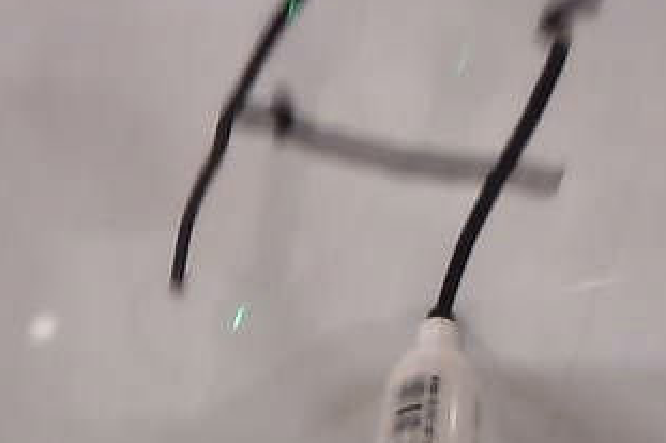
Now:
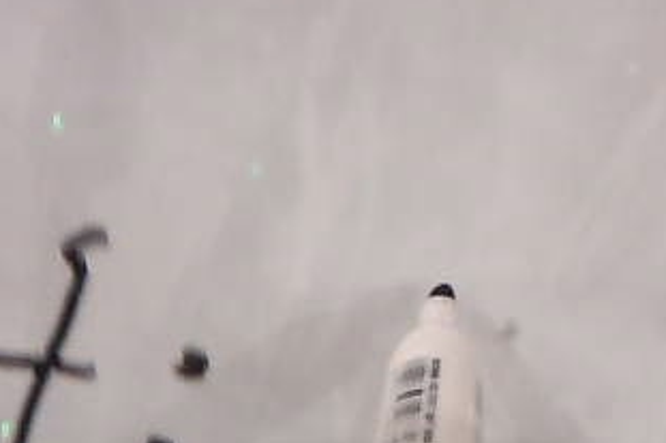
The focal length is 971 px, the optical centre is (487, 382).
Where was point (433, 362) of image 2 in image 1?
moved
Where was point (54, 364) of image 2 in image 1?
[513, 166]
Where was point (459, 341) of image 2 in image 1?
moved
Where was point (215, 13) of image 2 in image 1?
out of view
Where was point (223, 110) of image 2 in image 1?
out of view
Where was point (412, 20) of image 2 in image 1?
out of view
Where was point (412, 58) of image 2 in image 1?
out of view
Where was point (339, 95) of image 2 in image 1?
out of view
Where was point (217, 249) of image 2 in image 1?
out of view
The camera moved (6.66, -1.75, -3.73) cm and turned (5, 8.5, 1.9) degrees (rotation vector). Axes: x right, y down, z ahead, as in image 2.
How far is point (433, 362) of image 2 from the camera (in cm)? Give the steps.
In image 1: it moved, so can't triangulate
Estimated depth ≈ 14.6 cm
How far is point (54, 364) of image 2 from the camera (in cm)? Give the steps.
In image 1: (513, 166)
Lens distortion: small
Corrected for the turn = (513, 166) rotated by (-5, -8.5, -1.9) degrees = (363, 254)
Parallax in x = 363 - 54 = 309 px
Pixels from centre = 363 - 487 = -124 px
Depth = (focal length * move right - pixels from centre * move ahead) / parallax = (971 * 6.66 - (-124) * (-3.73)) / 309 = (6466.86 - 462.52) / 309 = 6004.34 / 309 = 19.4 cm
